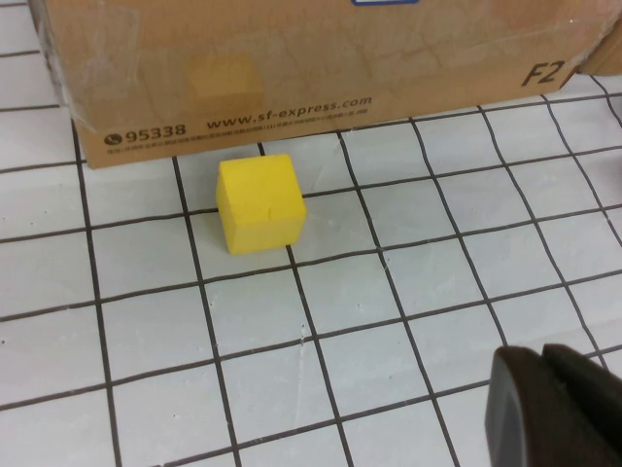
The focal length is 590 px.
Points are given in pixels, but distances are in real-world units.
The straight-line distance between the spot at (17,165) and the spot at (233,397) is 6.9 inches.
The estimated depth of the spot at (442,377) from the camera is 11.9 inches.
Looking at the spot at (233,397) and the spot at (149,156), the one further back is the spot at (149,156).
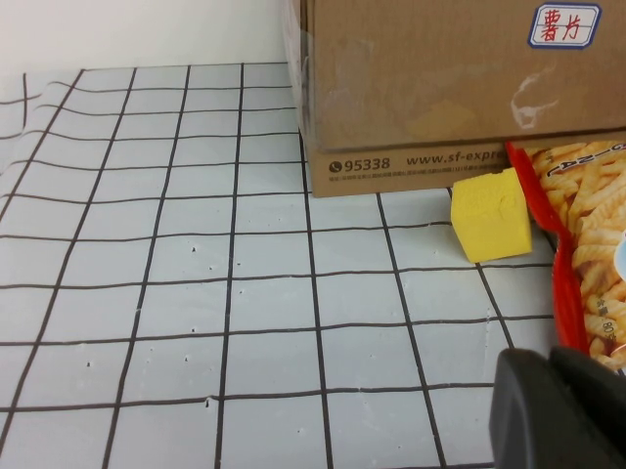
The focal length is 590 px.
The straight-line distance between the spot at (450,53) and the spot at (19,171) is 12.7 inches.
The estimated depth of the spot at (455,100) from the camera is 14.6 inches.
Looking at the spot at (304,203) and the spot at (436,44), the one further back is the spot at (304,203).
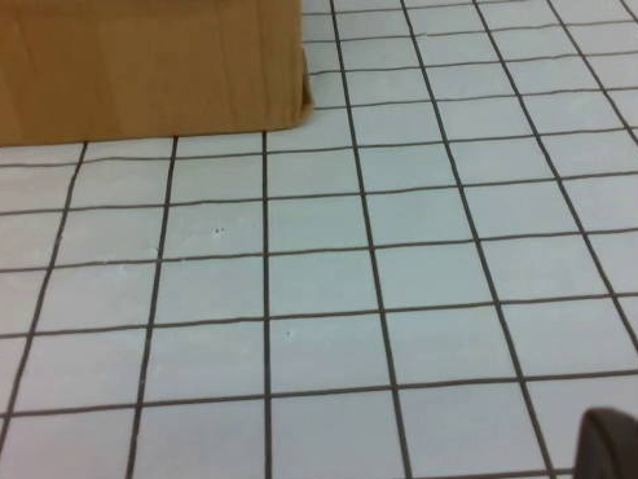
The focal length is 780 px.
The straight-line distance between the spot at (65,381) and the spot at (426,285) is 6.0 inches.
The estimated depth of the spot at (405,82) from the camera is 18.4 inches.
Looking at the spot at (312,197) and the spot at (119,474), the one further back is the spot at (312,197).
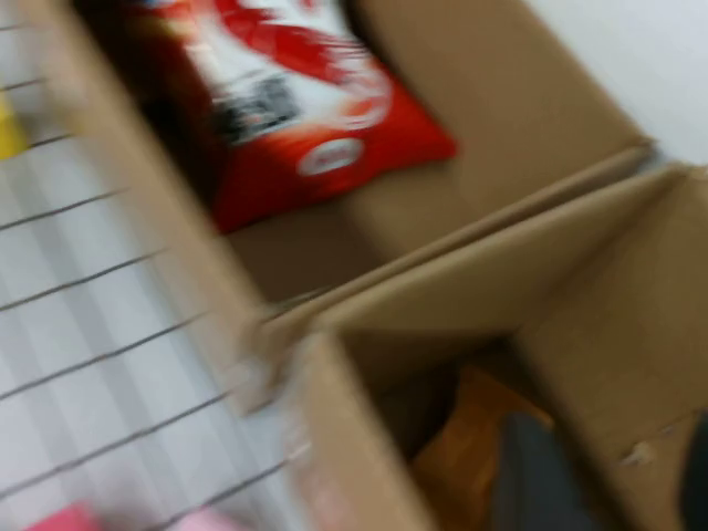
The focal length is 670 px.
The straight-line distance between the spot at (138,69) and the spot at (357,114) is 5.8 inches.
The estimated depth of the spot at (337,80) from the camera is 15.1 inches.
